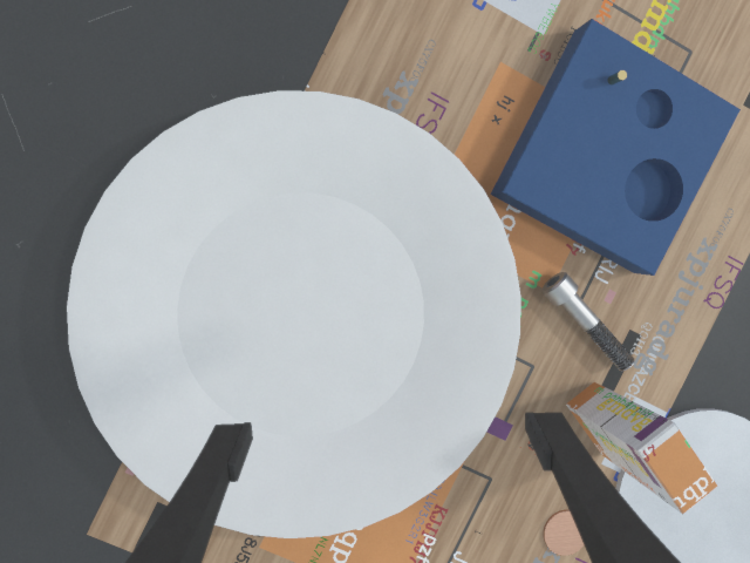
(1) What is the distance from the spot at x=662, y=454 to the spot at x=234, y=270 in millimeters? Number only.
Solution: 205
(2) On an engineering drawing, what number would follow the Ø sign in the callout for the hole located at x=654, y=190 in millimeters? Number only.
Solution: 30
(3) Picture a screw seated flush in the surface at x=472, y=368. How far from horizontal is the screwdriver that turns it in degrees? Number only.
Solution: 72
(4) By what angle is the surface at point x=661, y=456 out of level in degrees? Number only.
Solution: 0
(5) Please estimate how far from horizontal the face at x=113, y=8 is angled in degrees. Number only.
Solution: 0
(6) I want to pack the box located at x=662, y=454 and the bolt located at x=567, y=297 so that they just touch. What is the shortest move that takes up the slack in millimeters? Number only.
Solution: 12
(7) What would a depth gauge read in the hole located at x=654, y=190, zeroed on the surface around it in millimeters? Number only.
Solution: 11
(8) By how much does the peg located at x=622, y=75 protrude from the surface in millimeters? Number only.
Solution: 10
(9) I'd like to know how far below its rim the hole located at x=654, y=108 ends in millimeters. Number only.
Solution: 6
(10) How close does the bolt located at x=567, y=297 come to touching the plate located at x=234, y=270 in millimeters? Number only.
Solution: 18
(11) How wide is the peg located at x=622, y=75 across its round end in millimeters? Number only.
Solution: 4
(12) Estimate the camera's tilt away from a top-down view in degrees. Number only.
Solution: 8
